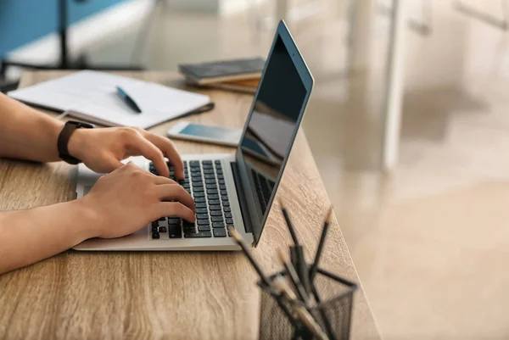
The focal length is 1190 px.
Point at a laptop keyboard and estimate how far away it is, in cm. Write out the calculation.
Position in the image: (204, 201)
Opposite edges: (185, 237), (216, 160)
Span in pixels = sqrt((216 - 185)^2 + (237 - 160)^2) = 83 px
True span: about 12.7 cm
Depth = focal length * true span / span in pixels = 1190 * 12.7 / 83 = 182.1 cm
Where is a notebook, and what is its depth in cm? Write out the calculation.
Position in the image: (108, 103)
Opposite edges: (9, 92), (208, 103)
Span in pixels = sqrt((208 - 9)^2 + (103 - 92)^2) = 199 px
True span: about 38.2 cm
Depth = focal length * true span / span in pixels = 1190 * 38.2 / 199 = 228.4 cm
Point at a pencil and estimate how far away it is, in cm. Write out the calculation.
Position in the image: (321, 244)
Opposite edges: (310, 280), (332, 207)
Span in pixels = sqrt((332 - 310)^2 + (280 - 207)^2) = 76 px
True span: about 8.9 cm
Depth = focal length * true span / span in pixels = 1190 * 8.9 / 76 = 139.4 cm
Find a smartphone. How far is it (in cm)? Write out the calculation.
Position in the image: (205, 133)
Opposite edges: (168, 130), (239, 137)
Span in pixels = sqrt((239 - 168)^2 + (137 - 130)^2) = 71 px
True span: about 12.8 cm
Depth = focal length * true span / span in pixels = 1190 * 12.8 / 71 = 214.5 cm
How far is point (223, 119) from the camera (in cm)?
223.2
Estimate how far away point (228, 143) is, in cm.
209.0
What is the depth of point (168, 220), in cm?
175.4
